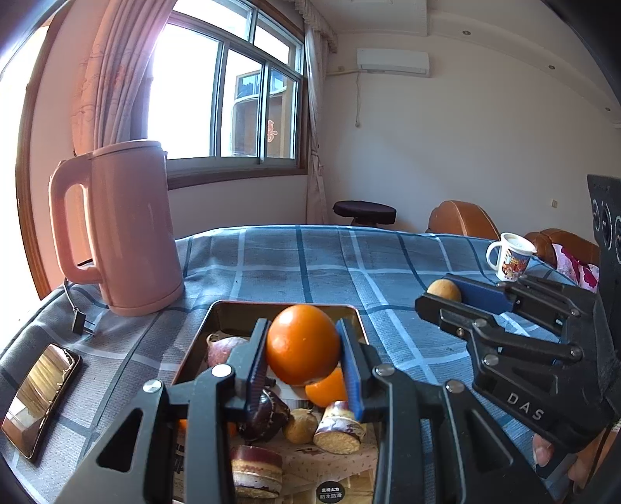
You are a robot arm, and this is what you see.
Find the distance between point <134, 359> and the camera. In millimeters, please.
184
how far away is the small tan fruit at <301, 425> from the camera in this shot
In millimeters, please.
136
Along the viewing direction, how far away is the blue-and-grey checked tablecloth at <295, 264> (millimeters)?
395
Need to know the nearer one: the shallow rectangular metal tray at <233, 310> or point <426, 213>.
shallow rectangular metal tray at <233, 310>
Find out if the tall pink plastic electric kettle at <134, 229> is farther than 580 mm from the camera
no
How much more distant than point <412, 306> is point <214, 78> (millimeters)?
747
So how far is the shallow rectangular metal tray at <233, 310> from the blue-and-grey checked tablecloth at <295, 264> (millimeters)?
176
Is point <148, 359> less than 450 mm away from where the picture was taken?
yes
